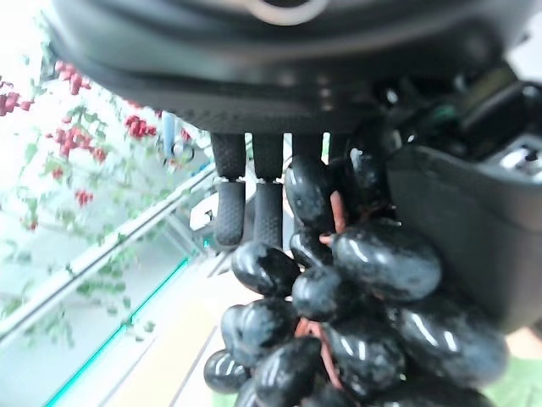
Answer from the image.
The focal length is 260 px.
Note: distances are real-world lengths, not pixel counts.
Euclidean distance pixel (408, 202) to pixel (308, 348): 4.8 centimetres.
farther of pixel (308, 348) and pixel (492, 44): Pixel (308, 348).
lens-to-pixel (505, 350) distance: 6.2 centimetres.
